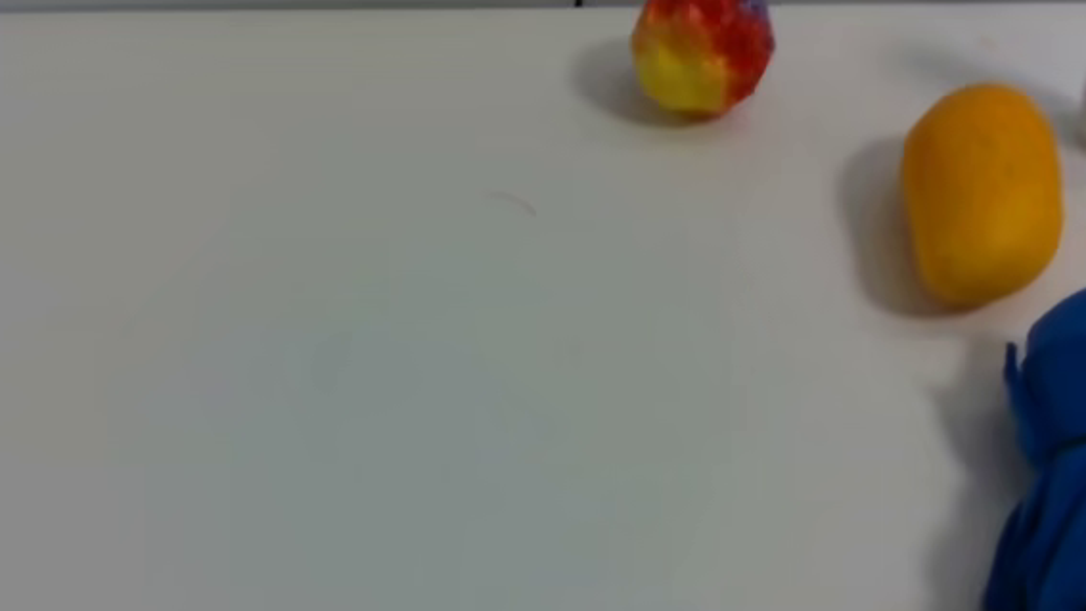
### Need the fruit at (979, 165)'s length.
approx. 9.8 cm

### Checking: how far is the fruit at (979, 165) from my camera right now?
approx. 49.1 cm

